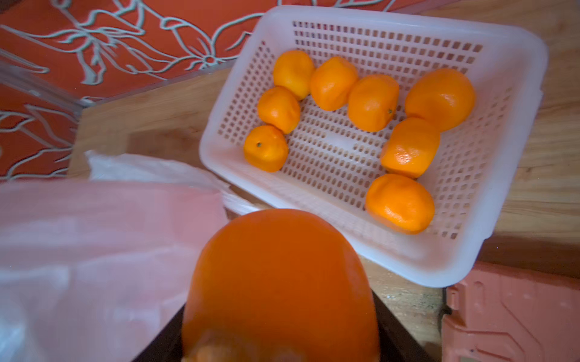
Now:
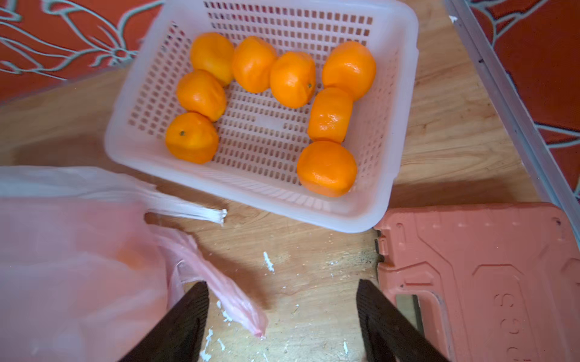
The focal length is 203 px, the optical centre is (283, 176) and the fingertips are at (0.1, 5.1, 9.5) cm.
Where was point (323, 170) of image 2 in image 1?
[396, 208]
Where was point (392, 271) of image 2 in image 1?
[462, 331]
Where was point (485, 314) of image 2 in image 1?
out of view
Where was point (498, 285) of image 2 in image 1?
out of view
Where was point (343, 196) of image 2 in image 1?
[413, 235]
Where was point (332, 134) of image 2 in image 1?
[410, 169]
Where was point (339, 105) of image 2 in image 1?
[423, 139]
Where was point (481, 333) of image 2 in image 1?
out of view
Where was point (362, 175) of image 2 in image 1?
[442, 219]
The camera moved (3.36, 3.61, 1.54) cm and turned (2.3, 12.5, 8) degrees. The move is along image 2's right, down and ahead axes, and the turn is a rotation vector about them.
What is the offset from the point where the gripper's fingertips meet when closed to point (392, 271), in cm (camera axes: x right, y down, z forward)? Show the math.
In image 1: (462, 331)
Lens distortion: small, but non-square pixels can throw off triangulation
Depth ≈ 22.4 cm
Right of the camera ≈ 12.0 cm
Down from the camera ≈ 9.8 cm
Offset = (right, down, depth) - fingertips = (12.0, 9.8, 22.4) - (0.1, 5.1, 9.5) = (11.9, 4.7, 12.9) cm
Between the fingers? no
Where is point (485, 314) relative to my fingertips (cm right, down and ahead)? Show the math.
In image 1: out of view, so can't triangulate
Depth ≈ 20.5 cm
Right of the camera ≈ 20.4 cm
Down from the camera ≈ 13.0 cm
Offset = (right, down, depth) - fingertips = (20.4, 13.0, 20.5) - (0.1, 5.1, 9.5) = (20.3, 7.9, 11.0) cm
Between the fingers? no
